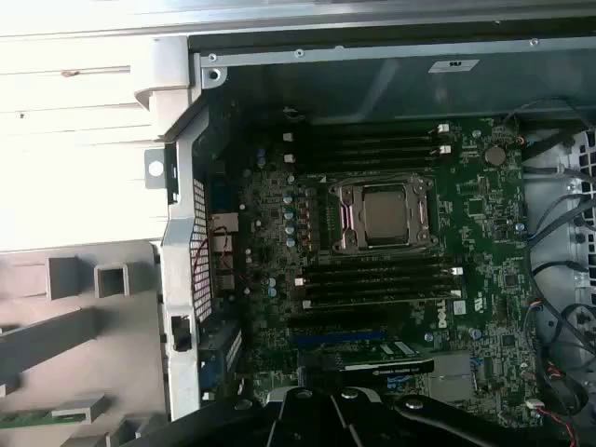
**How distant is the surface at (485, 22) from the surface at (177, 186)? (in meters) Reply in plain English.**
The distance separating the surface at (177, 186) and the surface at (485, 22) is roughly 0.208 m.

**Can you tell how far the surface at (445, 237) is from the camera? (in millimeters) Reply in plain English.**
The surface at (445, 237) sits 361 mm from the camera.

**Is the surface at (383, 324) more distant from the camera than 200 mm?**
Yes

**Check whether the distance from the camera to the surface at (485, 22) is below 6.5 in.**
No

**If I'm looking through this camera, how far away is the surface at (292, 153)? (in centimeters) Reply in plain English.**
The surface at (292, 153) appears at a camera distance of 34.9 cm.

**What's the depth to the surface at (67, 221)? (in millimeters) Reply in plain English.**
From the lens, the surface at (67, 221) is about 371 mm away.

